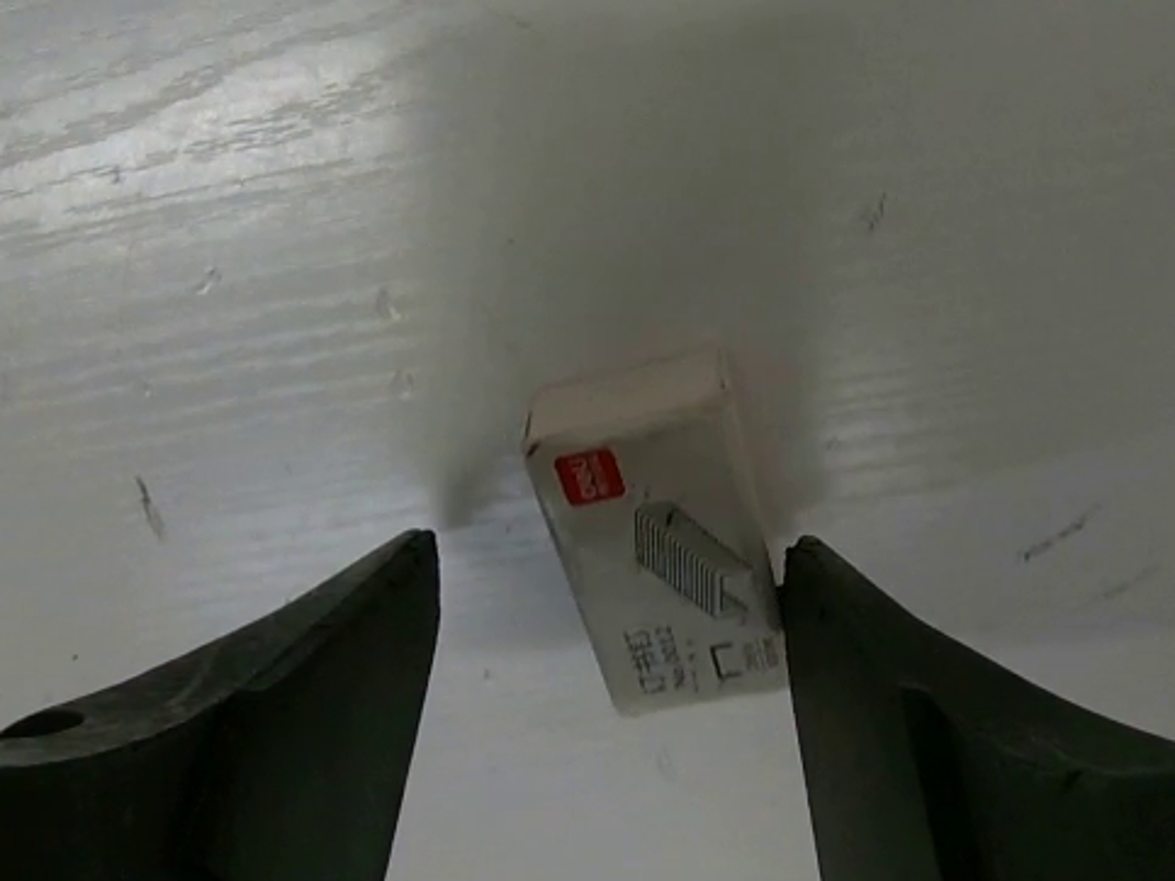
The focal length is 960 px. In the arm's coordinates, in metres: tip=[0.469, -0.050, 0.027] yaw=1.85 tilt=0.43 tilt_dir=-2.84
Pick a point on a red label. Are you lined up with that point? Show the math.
Red label: at (587, 475)
Spot straight below the gripper: (606, 556)
Error right in the picture ≈ -0.002 m
Error up in the picture ≈ 0.018 m
Picture right, in the arm's axes = (cos(yaw), sin(yaw)) = (cos(1.85), sin(1.85)) = (-0.276, 0.961)
Picture up, in the arm's axes = (-sin(yaw), cos(yaw)) = (-0.961, -0.276)
Move = error right × picture right + error up × picture up = -0.002 × (-0.276, 0.961) + 0.018 × (-0.961, -0.276) = (-0.017, -0.007) m
Target = tip + move = (0.469, -0.050) + (-0.017, -0.007) = (0.452, -0.057) m
Length of the move = √((-0.017)² + (-0.007)²) = 0.018 m
Lined up (within 0.02 m)? 0.018 < 0.02, so yes
